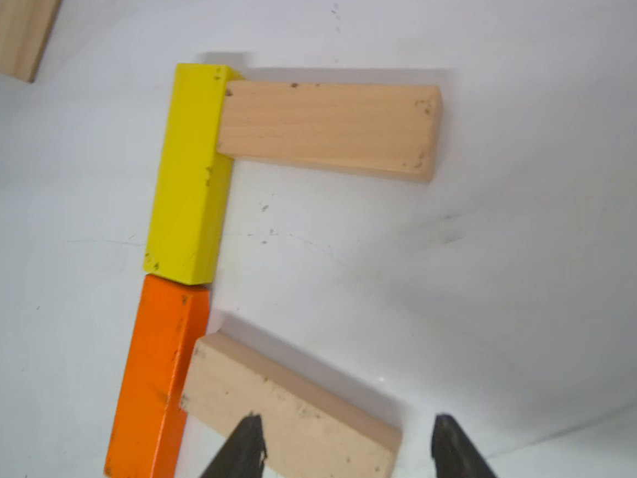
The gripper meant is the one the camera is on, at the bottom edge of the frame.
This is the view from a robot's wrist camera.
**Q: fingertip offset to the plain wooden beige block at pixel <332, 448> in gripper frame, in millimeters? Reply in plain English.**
The displacement from the fingertips to the plain wooden beige block at pixel <332, 448> in the end-effector frame is 5 millimetres left, 30 millimetres down and 19 millimetres forward.

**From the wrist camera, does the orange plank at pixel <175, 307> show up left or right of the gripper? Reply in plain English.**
The side of the gripper that the orange plank at pixel <175, 307> is on is the left.

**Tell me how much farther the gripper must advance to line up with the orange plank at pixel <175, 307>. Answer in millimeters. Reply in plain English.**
Moving straight along its axis, the tool tip reaches the level of the orange plank at pixel <175, 307> after 61 millimetres.

